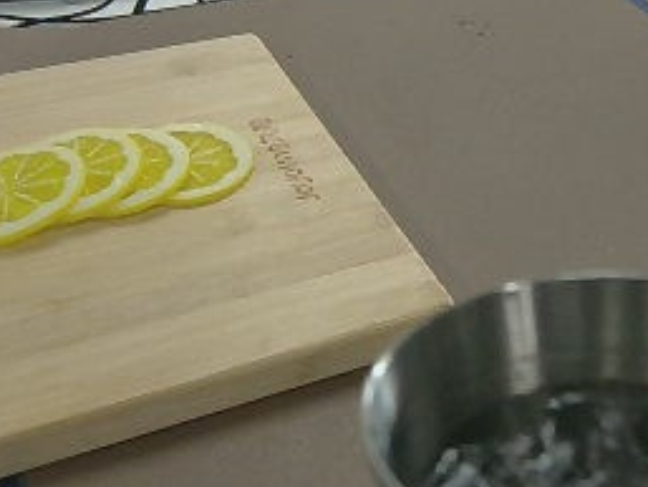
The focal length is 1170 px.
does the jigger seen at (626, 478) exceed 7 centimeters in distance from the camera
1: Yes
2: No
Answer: 1
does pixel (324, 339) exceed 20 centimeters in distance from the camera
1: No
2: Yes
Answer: 2
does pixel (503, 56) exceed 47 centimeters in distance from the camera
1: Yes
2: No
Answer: 1
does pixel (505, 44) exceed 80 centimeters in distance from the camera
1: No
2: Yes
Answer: 1
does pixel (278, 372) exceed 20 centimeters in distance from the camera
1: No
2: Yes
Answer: 2
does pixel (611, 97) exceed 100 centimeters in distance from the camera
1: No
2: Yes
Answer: 1
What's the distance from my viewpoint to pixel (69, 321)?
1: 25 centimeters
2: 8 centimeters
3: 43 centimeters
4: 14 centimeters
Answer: 3
